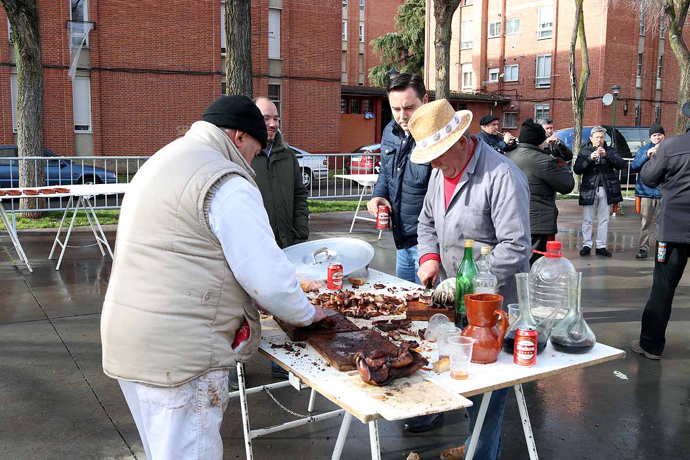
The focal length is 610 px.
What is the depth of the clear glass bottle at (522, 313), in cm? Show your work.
Edge pixels: (527, 273), (513, 352)
Actual span ≈ 34.3 cm
Span in the image = √((527 - 513)² + (352 - 273)²) = 80 px
Depth = focal length · actual span / span in the image = 610 · 34.3 / 80 = 261.5 cm
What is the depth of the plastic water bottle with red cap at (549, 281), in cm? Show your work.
Edge pixels: (556, 240), (540, 320)
Actual span ≈ 35.8 cm
Span in the image = √((556 - 540)² + (320 - 240)²) = 82 px
Depth = focal length · actual span / span in the image = 610 · 35.8 / 82 = 266.3 cm
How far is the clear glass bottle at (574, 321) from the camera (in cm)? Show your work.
Edge pixels: (570, 274), (587, 350)
Actual span ≈ 33.0 cm
Span in the image = √((587 - 570)² + (350 - 274)²) = 78 px
Depth = focal length · actual span / span in the image = 610 · 33.0 / 78 = 258.1 cm
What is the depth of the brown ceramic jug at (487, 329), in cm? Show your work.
Edge pixels: (487, 293), (482, 364)
Actual span ≈ 28.4 cm
Span in the image = √((487 - 482)² + (364 - 293)²) = 71 px
Depth = focal length · actual span / span in the image = 610 · 28.4 / 71 = 244.0 cm
